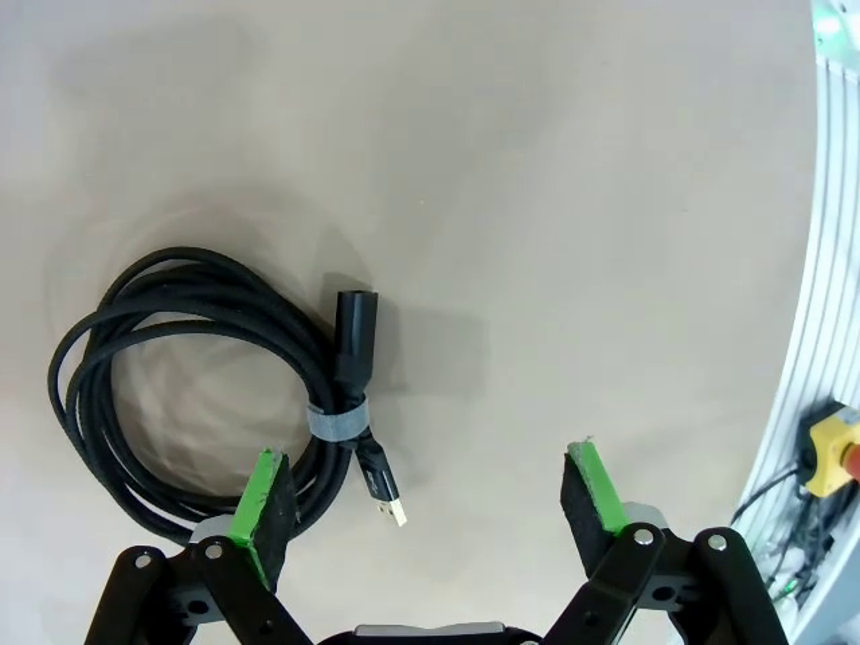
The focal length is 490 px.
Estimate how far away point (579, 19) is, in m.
0.146
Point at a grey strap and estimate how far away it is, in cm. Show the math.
Location: (344, 426)
Edge pixels: (309, 425), (368, 417)
Span in the image = √((368 − 309)² + (425 − 417)²) = 60 px
True span ≈ 2.1 cm
Distance = focal length × true span ÷ span in the image = 490 × 2.1 ÷ 60 = 17.1 cm
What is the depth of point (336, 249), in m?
0.166
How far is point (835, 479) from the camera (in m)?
0.379
